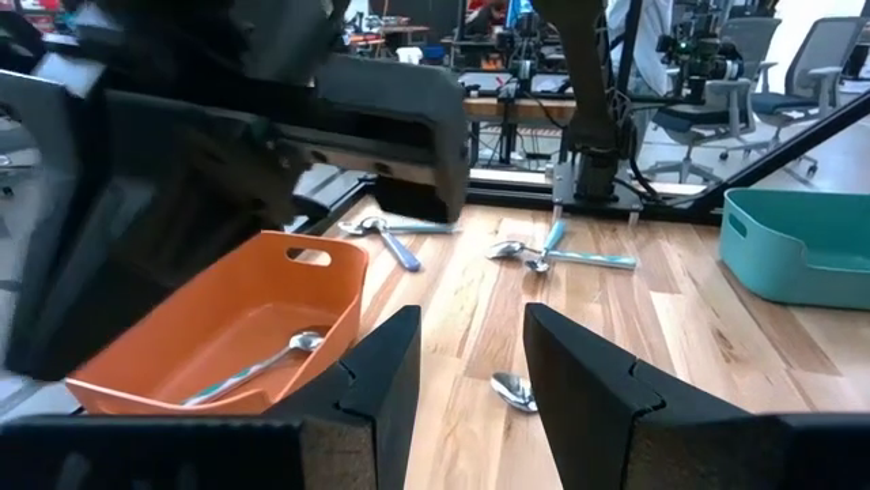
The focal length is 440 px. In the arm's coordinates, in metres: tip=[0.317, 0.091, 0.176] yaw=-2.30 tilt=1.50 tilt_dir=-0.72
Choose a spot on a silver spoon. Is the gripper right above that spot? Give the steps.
Silver spoon: at (511, 387)
Going straight down, the gripper lands: below the picture
Error right in the picture ≈ 0.042 m
Error up in the picture ≈ 0.170 m
Picture right, in the arm's axes = (cos(yaw), sin(yaw)) = (cos(-2.30), sin(-2.30)) = (-0.666, -0.746)
Picture up, in the arm's axes = (-sin(yaw), cos(yaw)) = (0.746, -0.666)
Move = error right × picture right + error up × picture up = 0.042 × (-0.666, -0.746) + 0.170 × (0.746, -0.666) = (0.099, -0.145) m
Goal = tip + move = (0.317, 0.091) + (0.099, -0.145) = (0.416, -0.054) m
Distance to move = √(0.099² + (-0.145)²) = 0.176 m
Lined up (within 0.02 m)? 0.176 ≥ 0.02, so no
